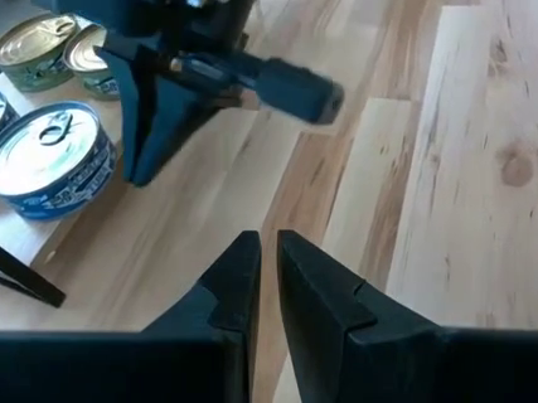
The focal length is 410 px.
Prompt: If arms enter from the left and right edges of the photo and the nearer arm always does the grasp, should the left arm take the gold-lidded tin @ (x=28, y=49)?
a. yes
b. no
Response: a

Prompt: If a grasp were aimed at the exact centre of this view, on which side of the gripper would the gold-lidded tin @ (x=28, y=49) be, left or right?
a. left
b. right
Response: a

